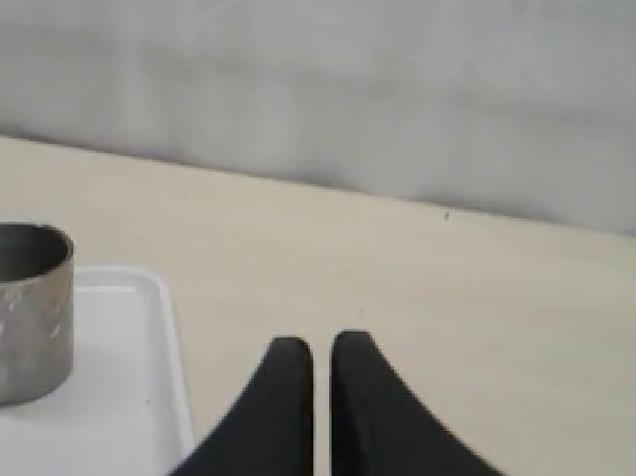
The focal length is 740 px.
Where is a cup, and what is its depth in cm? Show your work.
Pixel: (3, 313)
Endpoints: (1, 224), (1, 405)
Apparent size = 405 - 224 = 181 px
True size ≈ 10.4 cm
Depth = focal length * true size / apparent size = 740 * 10.4 / 181 = 42.5 cm
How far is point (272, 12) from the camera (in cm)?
68.3
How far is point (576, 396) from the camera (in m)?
0.492
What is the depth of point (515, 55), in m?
0.672
